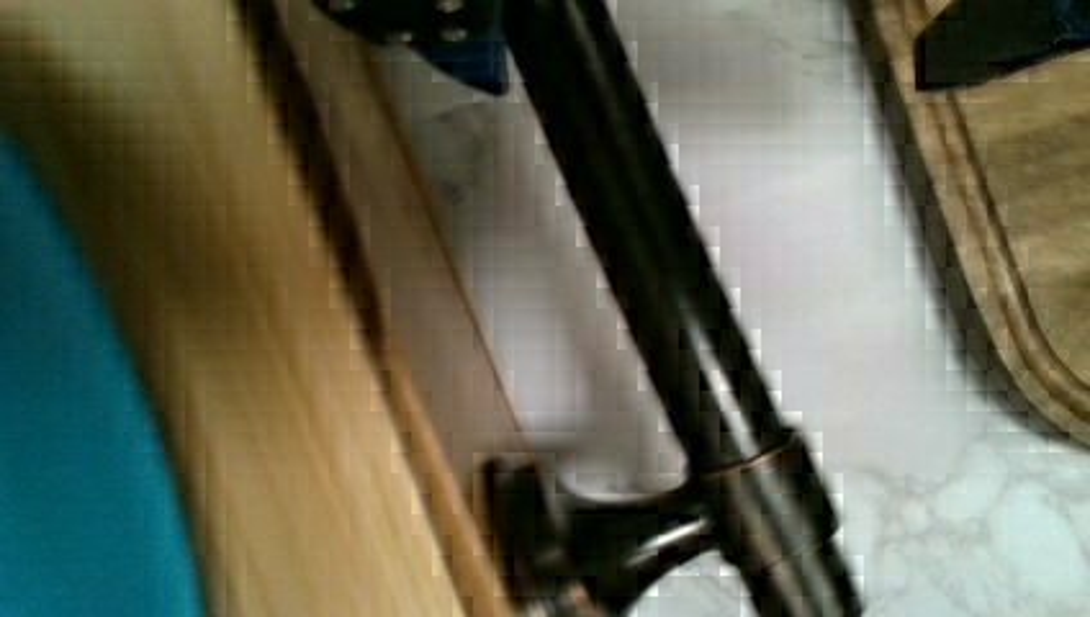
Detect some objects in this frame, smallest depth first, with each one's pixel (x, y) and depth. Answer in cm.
blue plastic object: [91, 523]; 9.6 cm
light wooden board: [155, 134]; 11.0 cm
black metal faucet: [751, 494]; 14.6 cm
wooden cutting board: [998, 173]; 22.1 cm

